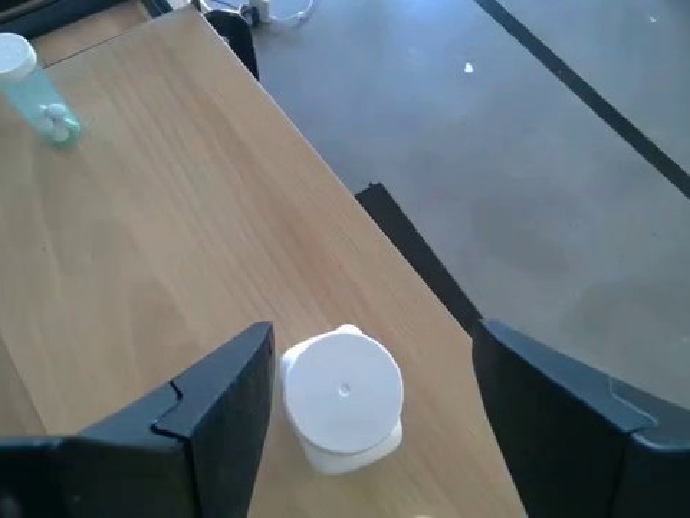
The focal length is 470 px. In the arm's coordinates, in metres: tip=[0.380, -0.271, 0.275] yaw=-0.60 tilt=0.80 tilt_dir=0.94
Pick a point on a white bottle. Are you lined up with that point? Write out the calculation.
White bottle: pixel (338, 367)
Spot straight below the gripper: (362, 380)
Gap right in the picture ≈ -0.008 m
Gap up in the picture ≈ 0.004 m
Picture right, in the arm's axes = (cos(yaw), sin(yaw)) = (cos(-0.60), sin(-0.60)) = (0.825, -0.565)
Picture up, in the arm's axes = (-sin(yaw), cos(yaw)) = (0.565, 0.825)
Move = gap right × picture right + gap up × picture up = -0.008 × (0.825, -0.565) + 0.004 × (0.565, 0.825) = (-0.004, 0.008) m
Target = tip + move = (0.380, -0.271) + (-0.004, 0.008) = (0.376, -0.263) m
Distance to move = √((-0.004)² + 0.008²) = 0.009 m
Lined up (within 0.02 m)? 0.009 < 0.02, so yes
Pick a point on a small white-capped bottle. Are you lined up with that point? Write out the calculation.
Small white-capped bottle: pixel (6, 64)
Spot straight below the gripper: (362, 380)
Gap right in the picture ≈ -0.165 m
Gap up in the picture ≈ 0.146 m
Picture right, in the arm's axes = (cos(yaw), sin(yaw)) = (cos(-0.60), sin(-0.60)) = (0.825, -0.565)
Picture up, in the arm's axes = (-sin(yaw), cos(yaw)) = (0.565, 0.825)
Move = gap right × picture right + gap up × picture up = -0.165 × (0.825, -0.565) + 0.146 × (0.565, 0.825) = (-0.054, 0.214) m
Target = tip + move = (0.380, -0.271) + (-0.054, 0.214) = (0.326, -0.057) m
Distance to move = √((-0.054)² + 0.214²) = 0.221 m
Lined up (within 0.02 m)? 0.221 ≥ 0.02, so no
